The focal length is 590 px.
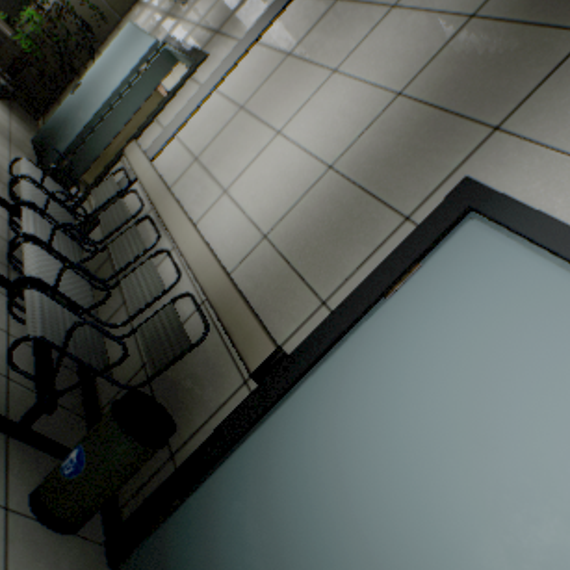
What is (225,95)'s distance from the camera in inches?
199

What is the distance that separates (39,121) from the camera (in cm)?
1057

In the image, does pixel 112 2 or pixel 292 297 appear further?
pixel 112 2

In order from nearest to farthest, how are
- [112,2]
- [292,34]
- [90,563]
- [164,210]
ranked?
[90,563] → [164,210] → [292,34] → [112,2]

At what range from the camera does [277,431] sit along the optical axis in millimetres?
2259

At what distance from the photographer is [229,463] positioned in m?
2.33

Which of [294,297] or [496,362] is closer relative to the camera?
[496,362]

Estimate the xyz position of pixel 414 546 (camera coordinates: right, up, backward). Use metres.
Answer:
(0.37, -0.75, -1.57)

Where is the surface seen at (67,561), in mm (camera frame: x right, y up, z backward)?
(-881, -1123, -2260)

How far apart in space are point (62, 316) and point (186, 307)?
67 cm

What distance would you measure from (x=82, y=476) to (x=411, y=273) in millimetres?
1536

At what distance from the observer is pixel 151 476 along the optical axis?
266cm

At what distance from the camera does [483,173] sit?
242 centimetres

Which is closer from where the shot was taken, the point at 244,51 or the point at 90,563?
the point at 90,563

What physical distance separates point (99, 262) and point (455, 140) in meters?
3.08

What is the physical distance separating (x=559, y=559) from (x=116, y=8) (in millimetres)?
10866

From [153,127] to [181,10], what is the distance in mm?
2697

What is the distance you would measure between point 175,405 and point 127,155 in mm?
3512

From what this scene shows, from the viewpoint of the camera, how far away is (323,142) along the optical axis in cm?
349

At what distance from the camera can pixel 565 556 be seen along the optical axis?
131 centimetres

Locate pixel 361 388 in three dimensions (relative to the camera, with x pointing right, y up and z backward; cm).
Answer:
(28, -39, -211)

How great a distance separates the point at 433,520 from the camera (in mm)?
1591

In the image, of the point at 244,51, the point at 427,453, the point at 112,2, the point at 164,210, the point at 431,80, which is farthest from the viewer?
the point at 112,2
